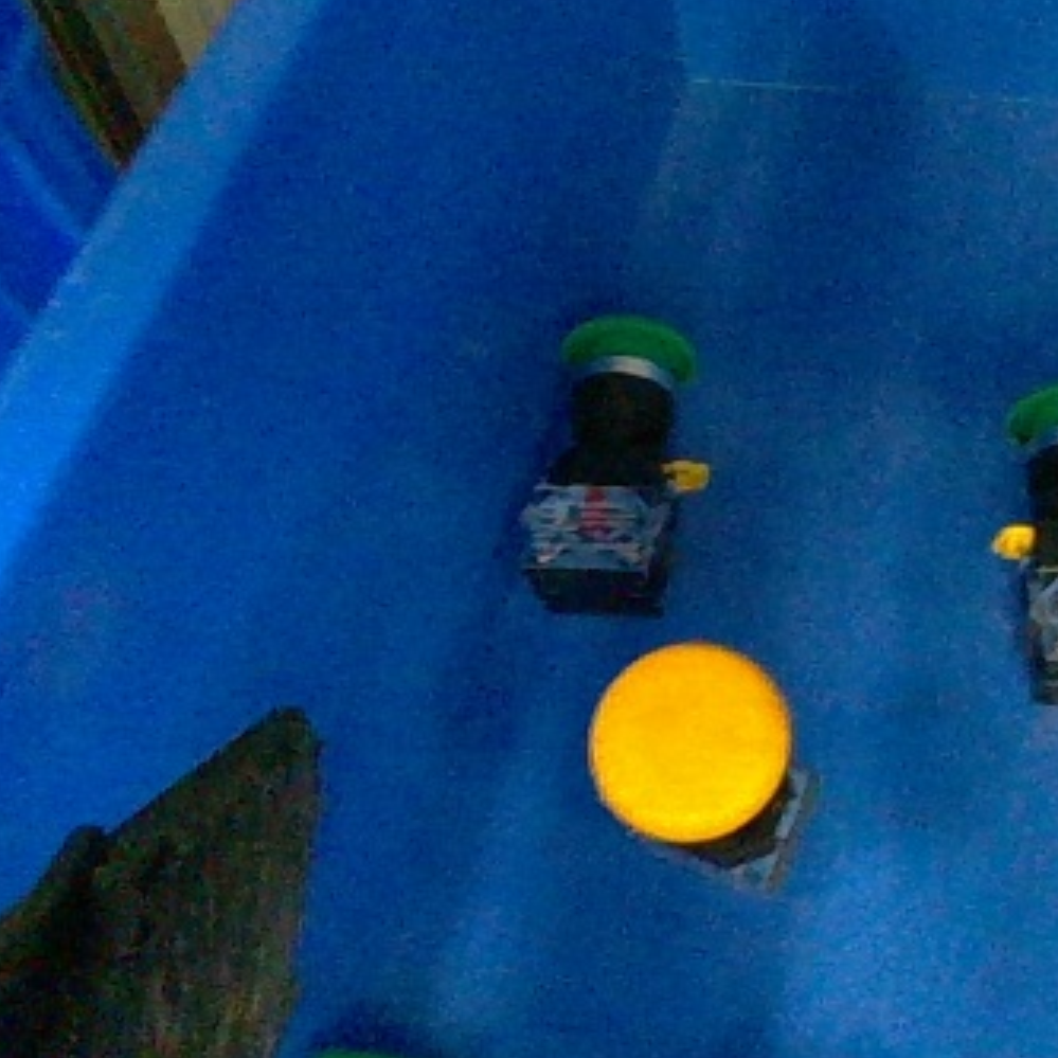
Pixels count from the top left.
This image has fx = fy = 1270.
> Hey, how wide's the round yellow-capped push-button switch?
Roughly 39 millimetres
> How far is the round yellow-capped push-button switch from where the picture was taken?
Roughly 241 millimetres
